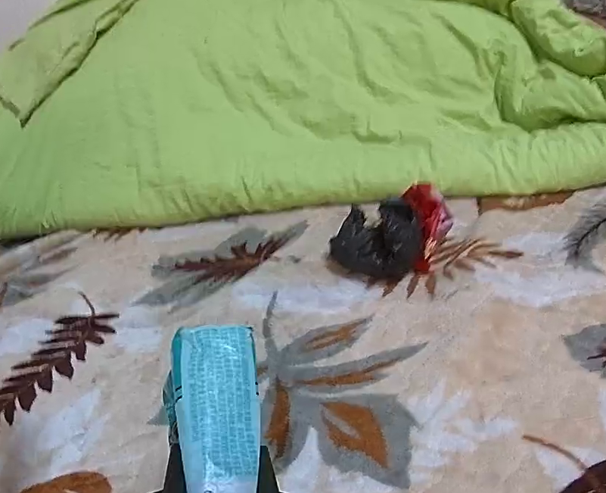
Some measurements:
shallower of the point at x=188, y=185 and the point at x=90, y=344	point at x=90, y=344
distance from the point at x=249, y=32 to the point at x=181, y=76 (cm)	11.5
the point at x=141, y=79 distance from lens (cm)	55.0
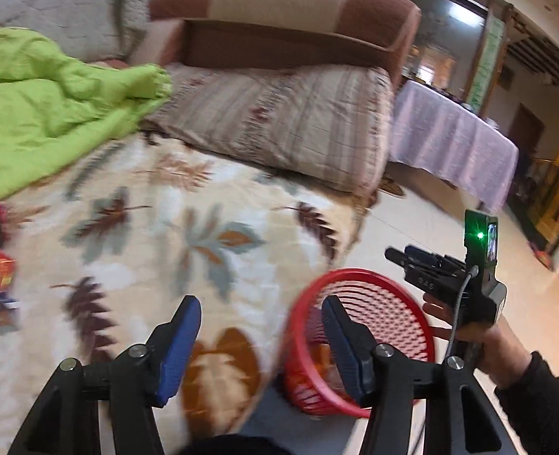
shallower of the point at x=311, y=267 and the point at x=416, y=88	point at x=311, y=267
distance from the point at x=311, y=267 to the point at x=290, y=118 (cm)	31.6
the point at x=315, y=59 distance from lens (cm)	56.7
